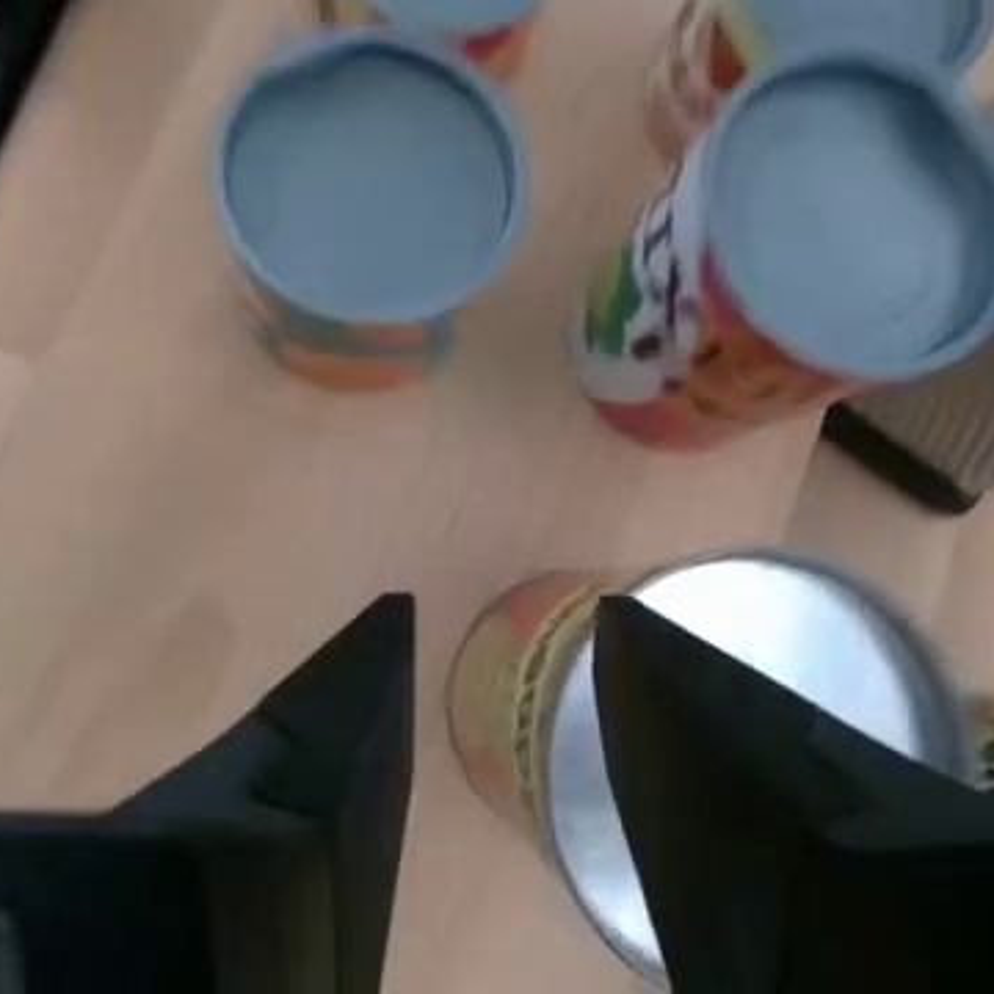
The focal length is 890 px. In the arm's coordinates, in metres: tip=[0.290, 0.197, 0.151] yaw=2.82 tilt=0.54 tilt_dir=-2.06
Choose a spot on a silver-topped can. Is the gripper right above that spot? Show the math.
Silver-topped can: pixel (768, 606)
Where the gripper would land: (419, 646)
Gap right in the picture ≈ 0.046 m
Gap up in the picture ≈ 0.006 m
Picture right, in the arm's axes = (cos(yaw), sin(yaw)) = (cos(2.82), sin(2.82)) = (-0.949, 0.316)
Picture up, in the arm's axes = (-sin(yaw), cos(yaw)) = (-0.316, -0.949)
Move = gap right × picture right + gap up × picture up = 0.046 × (-0.949, 0.316) + 0.006 × (-0.316, -0.949) = (-0.046, 0.009) m
New position = tip + move = (0.290, 0.197) + (-0.046, 0.009) = (0.244, 0.206) m
Distance to move = √((-0.046)² + 0.009²) = 0.047 m
Lined up (within 0.02 m)? 0.047 ≥ 0.02, so no
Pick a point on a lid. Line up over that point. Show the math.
Lid: pixel (860, 189)
Where the gripper would land: (419, 646)
Gap right in the picture ≈ 0.079 m
Gap up in the picture ≈ 0.086 m
Picture right, in the arm's axes = (cos(yaw), sin(yaw)) = (cos(2.82), sin(2.82)) = (-0.949, 0.316)
Picture up, in the arm's axes = (-sin(yaw), cos(yaw)) = (-0.316, -0.949)
Move = gap right × picture right + gap up × picture up = 0.079 × (-0.949, 0.316) + 0.086 × (-0.316, -0.949) = (-0.102, -0.057) m
New position = tip + move = (0.290, 0.197) + (-0.102, -0.057) = (0.188, 0.140) m
Distance to move = √((-0.102)² + (-0.057)²) = 0.117 m
Lined up before the move (within 0.02 m)? 0.117 ≥ 0.02, so no
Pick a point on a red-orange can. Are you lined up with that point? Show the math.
Red-orange can: pixel (813, 274)
Where the gripper would land: (419, 646)
Gap right in the picture ≈ 0.067 m
Gap up in the picture ≈ 0.069 m
Picture right, in the arm's axes = (cos(yaw), sin(yaw)) = (cos(2.82), sin(2.82)) = (-0.949, 0.316)
Picture up, in the arm's axes = (-sin(yaw), cos(yaw)) = (-0.316, -0.949)
Move = gap right × picture right + gap up × picture up = 0.067 × (-0.949, 0.316) + 0.069 × (-0.316, -0.949) = (-0.085, -0.044) m
New position = tip + move = (0.290, 0.197) + (-0.085, -0.044) = (0.205, 0.153) m
Distance to move = √((-0.085)² + (-0.044)²) = 0.096 m
Lined up (within 0.02 m)? 0.096 ≥ 0.02, so no
